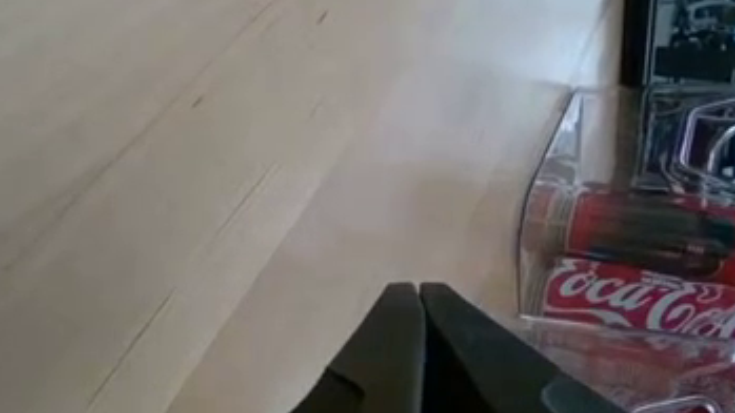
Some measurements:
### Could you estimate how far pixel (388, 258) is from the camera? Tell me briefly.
Looks like 20.9 cm.

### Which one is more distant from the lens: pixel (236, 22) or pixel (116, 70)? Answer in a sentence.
That would be pixel (236, 22).

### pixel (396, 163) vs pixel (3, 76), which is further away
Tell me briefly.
Pixel (396, 163), I'd say.

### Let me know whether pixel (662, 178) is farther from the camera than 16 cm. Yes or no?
yes

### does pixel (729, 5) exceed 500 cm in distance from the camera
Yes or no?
no

